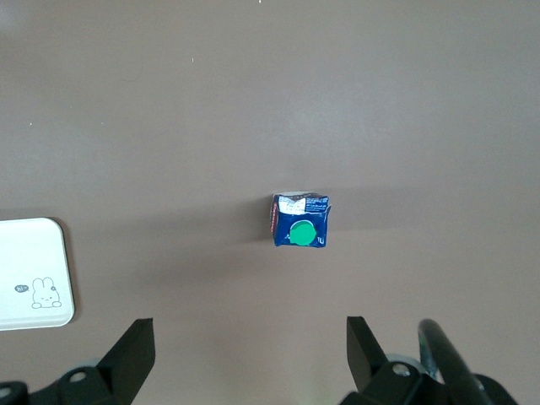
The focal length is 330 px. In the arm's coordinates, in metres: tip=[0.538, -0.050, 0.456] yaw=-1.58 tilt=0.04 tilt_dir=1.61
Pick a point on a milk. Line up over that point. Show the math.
Milk: pixel (299, 221)
Going straight down, the gripper lands at: (273, 206)
Offset right in the image: about 0.038 m
Offset up in the image: about 0.006 m (measured parallel to the ground, though from here the point appears below the landing spot)
Image right, in the arm's axes = (cos(yaw), sin(yaw)) = (cos(-1.58), sin(-1.58)) = (-0.009, -1.000)
Image up, in the arm's axes = (-sin(yaw), cos(yaw)) = (1.000, -0.009)
Move = offset right * image right + offset up * image up = 0.038 * (-0.009, -1.000) + 0.006 * (1.000, -0.009) = (0.006, -0.038) m
Goal = tip + move = (0.538, -0.050) + (0.006, -0.038) = (0.544, -0.088) m
Distance to move = sqrt(0.006^2 + (-0.038)^2) = 0.038 m
Lined up to begin with (within 0.02 m)? 0.038 >= 0.02, so no
